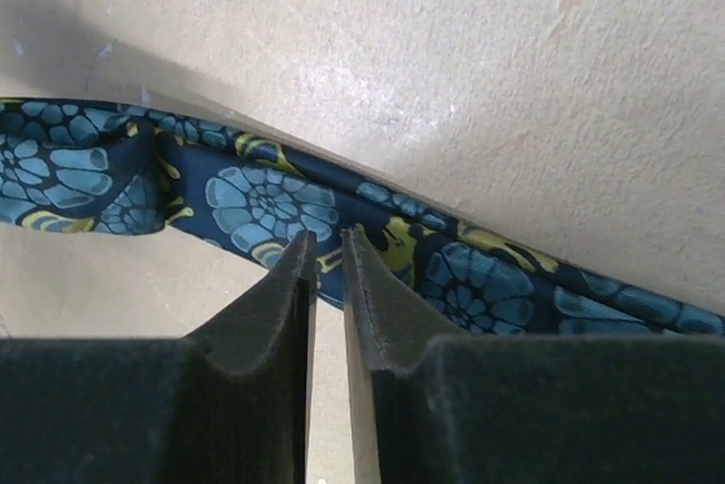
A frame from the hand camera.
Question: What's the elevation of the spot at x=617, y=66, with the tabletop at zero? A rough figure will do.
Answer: 0 centimetres

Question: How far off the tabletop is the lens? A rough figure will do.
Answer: 12 centimetres

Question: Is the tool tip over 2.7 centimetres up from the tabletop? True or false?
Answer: False

